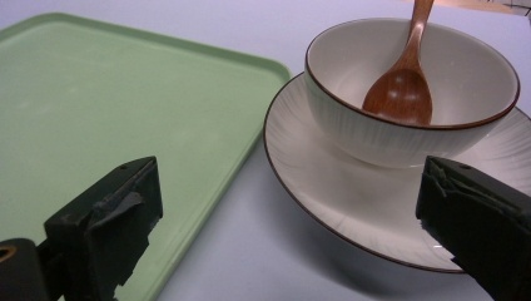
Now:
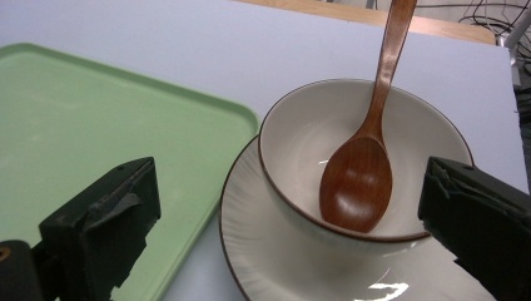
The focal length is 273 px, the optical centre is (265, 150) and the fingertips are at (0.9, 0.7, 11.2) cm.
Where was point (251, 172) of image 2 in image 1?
[288, 110]
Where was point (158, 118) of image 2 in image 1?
[190, 73]
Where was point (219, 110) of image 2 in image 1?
[248, 66]
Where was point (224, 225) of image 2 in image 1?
[270, 149]
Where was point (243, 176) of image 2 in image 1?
[281, 113]
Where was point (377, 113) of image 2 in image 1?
[415, 46]
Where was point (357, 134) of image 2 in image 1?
[396, 66]
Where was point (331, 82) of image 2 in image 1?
[363, 21]
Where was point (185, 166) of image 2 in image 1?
[220, 112]
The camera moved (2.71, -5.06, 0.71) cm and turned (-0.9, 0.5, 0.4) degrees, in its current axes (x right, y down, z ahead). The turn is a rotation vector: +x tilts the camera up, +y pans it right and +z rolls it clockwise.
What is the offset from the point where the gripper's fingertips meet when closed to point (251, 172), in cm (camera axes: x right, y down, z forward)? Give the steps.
Match in image 1: (288, 110)
Lens distortion: small
Without the rotation = (288, 110) rotated by (0.9, -0.5, -0.4) degrees = (285, 105)
Parallax in y = 105 - 172 = -67 px
Pixels from centre = 105 - 150 = -45 px
Depth = (focal length * move down - pixels from centre * move ahead) / parallax = (273 * (-5.06) - (-45) * 0.71) / (-67) = (-1381.38 - (-31.95)) / (-67) = -1349.43 / (-67) = 20.1 cm
Right of the camera = (x - centre x) * depth / focal length = (251 - 265) * 20.1 / 273 = -1.0 cm
Down from the camera = (y - centre y) * depth / focal length = (172 - 150) * 20.1 / 273 = 1.6 cm
Offset = (right, down, depth) - fingertips = (-1.0, 1.6, 20.1) - (0.9, 0.7, 11.2) = (-1.9, 0.9, 8.9) cm
Between the fingers? no
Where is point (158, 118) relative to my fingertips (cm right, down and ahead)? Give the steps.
Match in image 1: (190, 73)
Lens distortion: small
Without the rotation = (190, 73) rotated by (0.9, -0.5, -0.4) degrees = (187, 69)
Parallax in y = 69 - 118 = -49 px
Pixels from centre = 69 - 150 = -81 px
Depth = (focal length * move down - pixels from centre * move ahead) / parallax = (273 * (-5.06) - (-81) * 0.71) / (-49) = (-1381.38 - (-57.51)) / (-49) = -1323.87 / (-49) = 27.0 cm
Right of the camera = (x - centre x) * depth / focal length = (158 - 265) * 27.0 / 273 = -10.6 cm
Down from the camera = (y - centre y) * depth / focal length = (118 - 150) * 27.0 / 273 = -3.2 cm
Offset = (right, down, depth) - fingertips = (-10.6, -3.2, 27.0) - (0.9, 0.7, 11.2) = (-11.5, -3.9, 15.8) cm
Between the fingers? no
